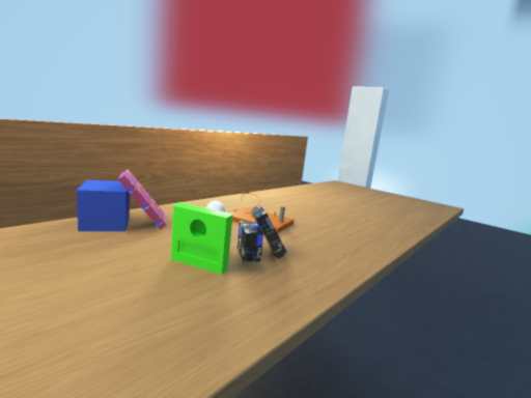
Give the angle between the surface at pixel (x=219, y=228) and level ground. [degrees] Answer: 90
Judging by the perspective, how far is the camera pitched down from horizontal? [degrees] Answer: 13
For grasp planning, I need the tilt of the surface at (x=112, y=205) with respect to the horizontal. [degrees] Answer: 90
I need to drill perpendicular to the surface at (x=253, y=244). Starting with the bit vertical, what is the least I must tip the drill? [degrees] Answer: 90
